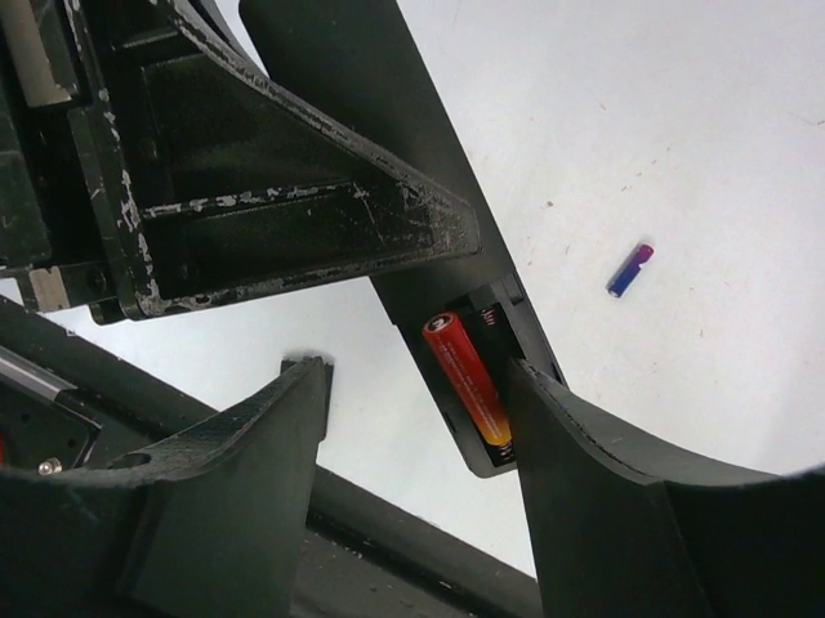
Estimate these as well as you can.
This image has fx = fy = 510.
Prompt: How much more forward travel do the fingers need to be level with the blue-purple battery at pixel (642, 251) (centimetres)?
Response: 18.2

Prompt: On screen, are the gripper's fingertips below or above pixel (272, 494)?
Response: above

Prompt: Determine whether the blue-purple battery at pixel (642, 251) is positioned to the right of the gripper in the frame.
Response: yep

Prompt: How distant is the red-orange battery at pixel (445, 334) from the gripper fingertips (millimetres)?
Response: 19

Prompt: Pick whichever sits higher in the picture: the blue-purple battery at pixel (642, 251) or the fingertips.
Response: the blue-purple battery at pixel (642, 251)

